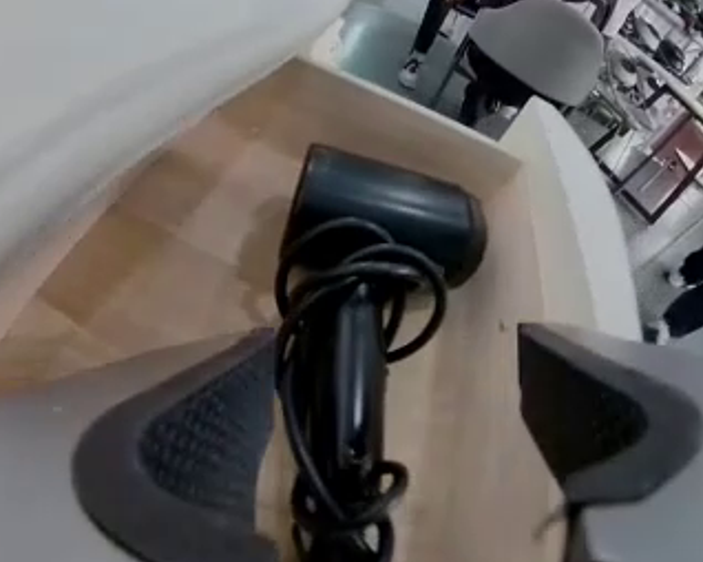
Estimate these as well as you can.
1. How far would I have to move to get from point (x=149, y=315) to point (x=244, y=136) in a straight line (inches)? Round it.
7 inches
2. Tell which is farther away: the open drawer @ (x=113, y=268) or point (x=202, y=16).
the open drawer @ (x=113, y=268)
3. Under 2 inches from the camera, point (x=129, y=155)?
no
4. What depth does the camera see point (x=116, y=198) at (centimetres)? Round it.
21 centimetres
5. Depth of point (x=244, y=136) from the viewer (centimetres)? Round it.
27 centimetres
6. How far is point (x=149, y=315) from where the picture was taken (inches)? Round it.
8 inches
